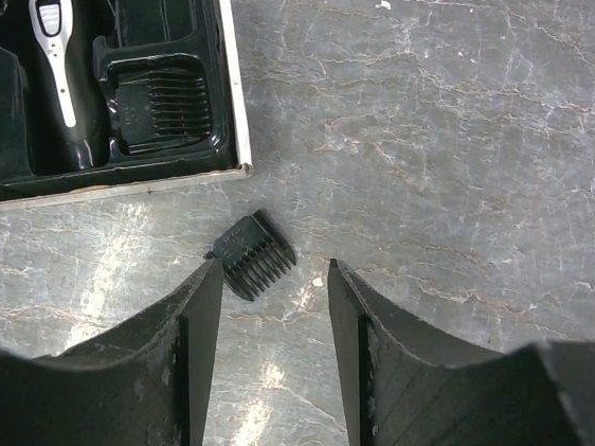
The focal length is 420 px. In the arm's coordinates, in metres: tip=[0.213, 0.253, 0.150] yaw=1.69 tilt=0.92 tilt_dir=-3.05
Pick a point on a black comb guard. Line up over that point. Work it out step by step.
Black comb guard: pixel (255, 255)
Going straight down, the gripper lands at: (270, 252)
Offset right in the picture ≈ -0.010 m
Offset up in the picture ≈ -0.002 m
Picture right, in the arm's axes = (cos(yaw), sin(yaw)) = (cos(1.69), sin(1.69)) = (-0.119, 0.993)
Picture up, in the arm's axes = (-sin(yaw), cos(yaw)) = (-0.993, -0.119)
Move = offset right × picture right + offset up × picture up = -0.010 × (-0.119, 0.993) + (-0.002) × (-0.993, -0.119) = (0.003, -0.010) m
New position = tip + move = (0.213, 0.253) + (0.003, -0.010) = (0.216, 0.243) m
Length of the move = √(0.003² + (-0.010)²) = 0.010 m
Lined up already (within 0.02 m)? 0.010 < 0.02, so yes
